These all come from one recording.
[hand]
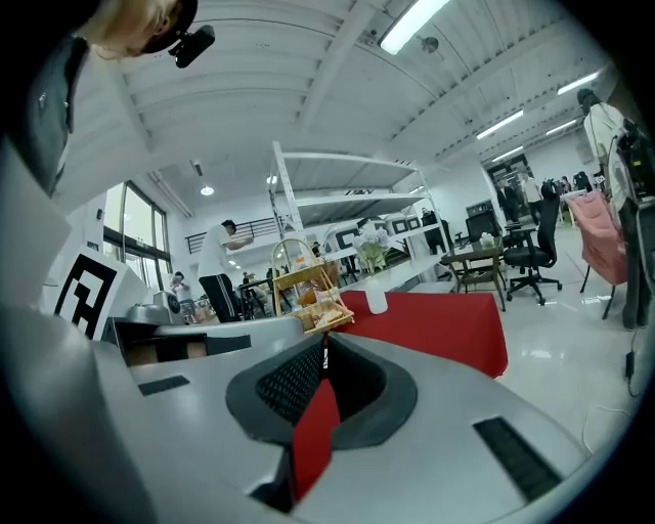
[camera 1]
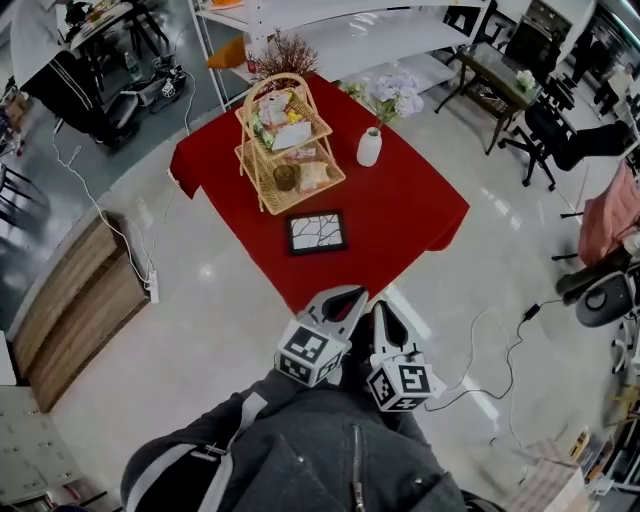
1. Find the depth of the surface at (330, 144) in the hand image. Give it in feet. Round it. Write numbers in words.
Seven feet.
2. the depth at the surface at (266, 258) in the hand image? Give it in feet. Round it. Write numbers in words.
Nineteen feet.
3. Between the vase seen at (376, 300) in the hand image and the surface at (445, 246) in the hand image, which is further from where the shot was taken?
The surface at (445, 246) in the hand image.
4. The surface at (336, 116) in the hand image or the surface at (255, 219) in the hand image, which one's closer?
The surface at (336, 116) in the hand image.
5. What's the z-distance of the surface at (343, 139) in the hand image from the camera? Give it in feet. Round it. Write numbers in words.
Seven feet.
